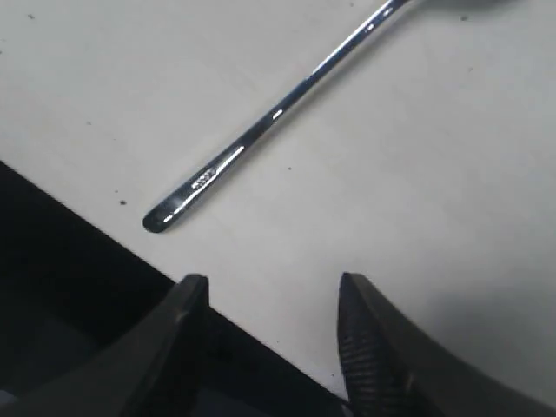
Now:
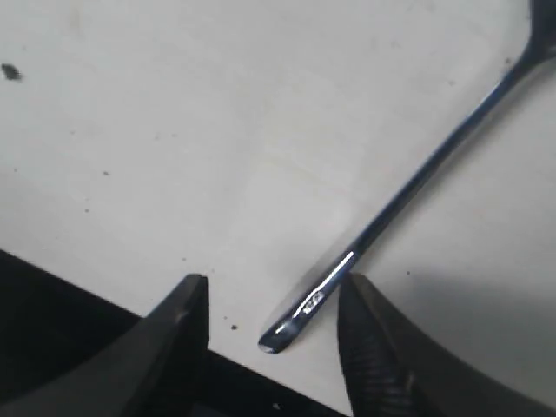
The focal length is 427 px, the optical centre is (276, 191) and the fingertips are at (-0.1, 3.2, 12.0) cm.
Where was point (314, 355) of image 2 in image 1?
[195, 240]
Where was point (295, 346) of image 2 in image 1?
[178, 227]
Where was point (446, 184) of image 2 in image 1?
[333, 92]
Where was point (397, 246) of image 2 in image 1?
[284, 143]
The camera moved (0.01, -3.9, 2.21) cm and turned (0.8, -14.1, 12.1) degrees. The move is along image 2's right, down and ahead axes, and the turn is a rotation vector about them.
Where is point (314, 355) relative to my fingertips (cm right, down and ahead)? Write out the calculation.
Match in image 1: (195, 240)
Lens distortion: small
Corrected for the turn = (195, 240) rotated by (-0.8, 14.1, -12.1) degrees = (313, 250)
Parallax in y = 250 - 355 = -105 px
Pixels from centre = 250 - 191 = 59 px
Depth = (focal length · move down - pixels from centre · move ahead) / parallax = (427 · (-3.9) - 59 · 2.21) / (-105) = (-1665.3 - 130.39) / (-105) = -1795.69 / (-105) = 17.1 cm
Right of the camera = (x - centre x) · depth / focal length = (314 - 276) · 17.1 / 427 = 1.5 cm
Down from the camera = (y - centre y) · depth / focal length = (355 - 191) · 17.1 / 427 = 6.6 cm
Offset = (right, down, depth) - fingertips = (1.5, 6.6, 17.1) - (-0.1, 3.2, 12.0) = (1.6, 3.4, 5.1) cm
Is that point where the fingertips would close? no
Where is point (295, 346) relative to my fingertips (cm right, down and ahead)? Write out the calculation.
Match in image 1: (178, 227)
Lens distortion: small
Corrected for the turn = (178, 227) rotated by (-0.8, 14.1, -12.1) degrees = (294, 240)
Parallax in y = 240 - 346 = -106 px
Pixels from centre = 240 - 191 = 49 px
Depth = (focal length · move down - pixels from centre · move ahead) / parallax = (427 · (-3.9) - 49 · 2.21) / (-106) = (-1665.3 - 108.29) / (-106) = -1773.59 / (-106) = 16.7 cm
Right of the camera = (x - centre x) · depth / focal length = (295 - 276) · 16.7 / 427 = 0.7 cm
Down from the camera = (y - centre y) · depth / focal length = (346 - 191) · 16.7 / 427 = 6.1 cm
Offset = (right, down, depth) - fingertips = (0.7, 6.1, 16.7) - (-0.1, 3.2, 12.0) = (0.8, 2.9, 4.7) cm
Is that point where the fingertips would close? no
